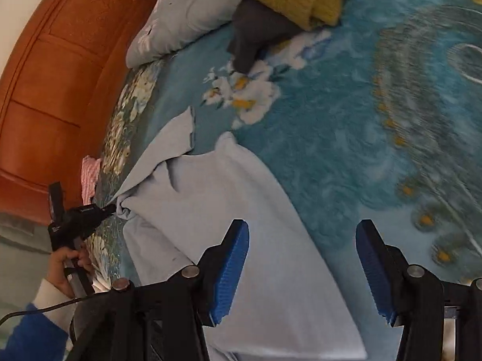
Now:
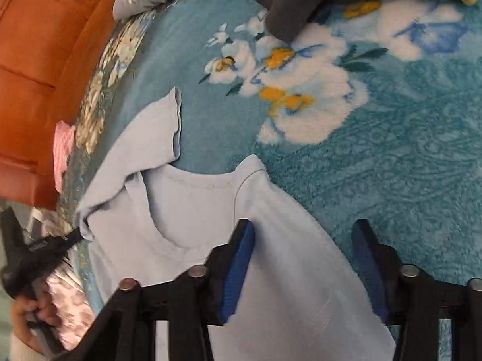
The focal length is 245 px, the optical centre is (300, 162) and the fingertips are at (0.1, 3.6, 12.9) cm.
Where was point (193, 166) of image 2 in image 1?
[199, 152]
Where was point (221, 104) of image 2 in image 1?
[213, 115]
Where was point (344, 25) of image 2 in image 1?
[272, 57]
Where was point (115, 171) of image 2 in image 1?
[146, 165]
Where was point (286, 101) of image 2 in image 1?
[244, 105]
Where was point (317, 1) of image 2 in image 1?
[257, 47]
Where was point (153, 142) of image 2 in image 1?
[176, 141]
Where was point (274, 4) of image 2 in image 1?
[236, 52]
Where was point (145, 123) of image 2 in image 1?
[170, 130]
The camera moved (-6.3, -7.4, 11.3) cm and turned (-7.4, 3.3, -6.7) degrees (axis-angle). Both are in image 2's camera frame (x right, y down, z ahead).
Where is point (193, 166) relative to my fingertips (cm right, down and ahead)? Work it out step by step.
Match in image 1: (199, 152)
Lens distortion: small
With the camera's turn undone = (199, 152) rotated by (7.4, -3.3, 6.7) degrees = (184, 106)
Parallax in y = 106 - 166 = -60 px
Pixels from centre = 106 - 162 = -56 px
Depth = (focal length * move down - pixels from centre * move ahead) / parallax = (245 * (-7.4) - (-56) * 11.3) / (-60) = (-1813 - (-632.8)) / (-60) = -1180.2 / (-60) = 19.7 cm
Right of the camera ~ -9.2 cm
Down from the camera ~ 0.3 cm
Offset = (right, down, depth) - fingertips = (-9.2, 0.3, 19.7) - (0.1, 3.6, 12.9) = (-9.3, -3.3, 6.8) cm
Between the fingers? no
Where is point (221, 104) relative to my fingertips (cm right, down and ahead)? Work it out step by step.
Match in image 1: (213, 115)
Lens distortion: too large to triangulate
Depth ~ 19.0 cm
Right of the camera ~ -6.5 cm
Down from the camera ~ -4.8 cm
Offset = (right, down, depth) - fingertips = (-6.5, -4.8, 19.0) - (0.1, 3.6, 12.9) = (-6.6, -8.4, 6.1) cm
Between the fingers? no
